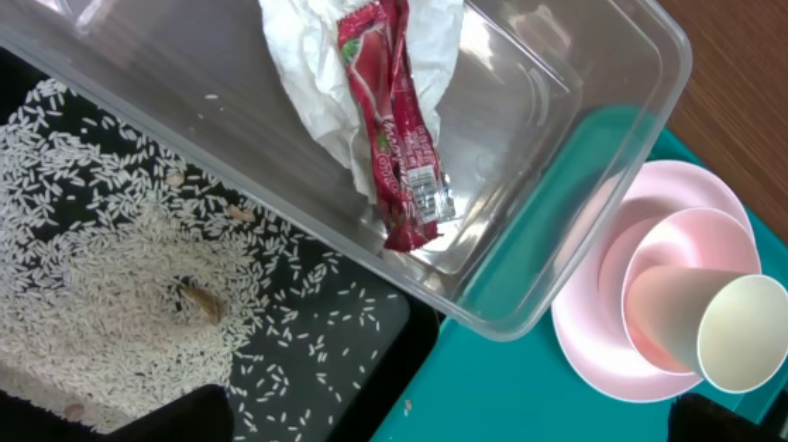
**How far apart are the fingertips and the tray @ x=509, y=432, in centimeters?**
Roughly 27.8 cm.

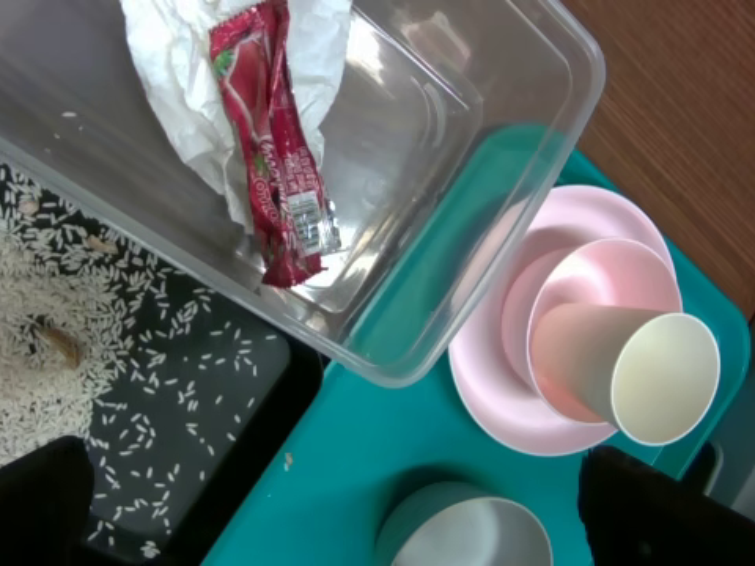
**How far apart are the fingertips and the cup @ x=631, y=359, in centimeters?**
Roughly 23.7 cm.

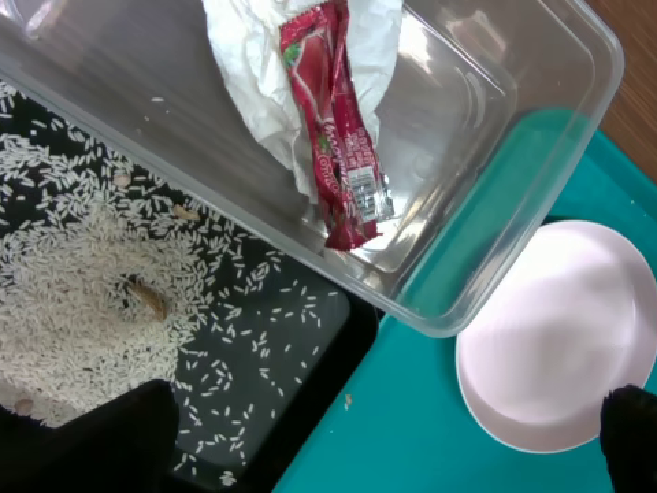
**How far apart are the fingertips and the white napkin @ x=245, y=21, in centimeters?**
Roughly 22.5 cm.

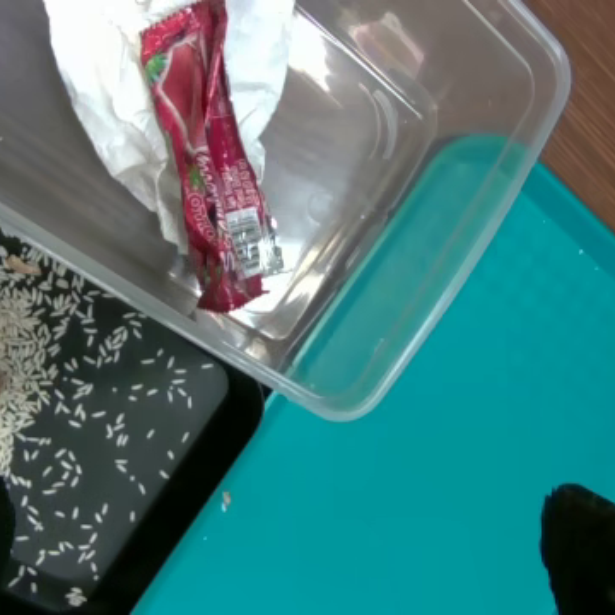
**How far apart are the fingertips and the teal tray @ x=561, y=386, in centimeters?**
Roughly 34.6 cm.

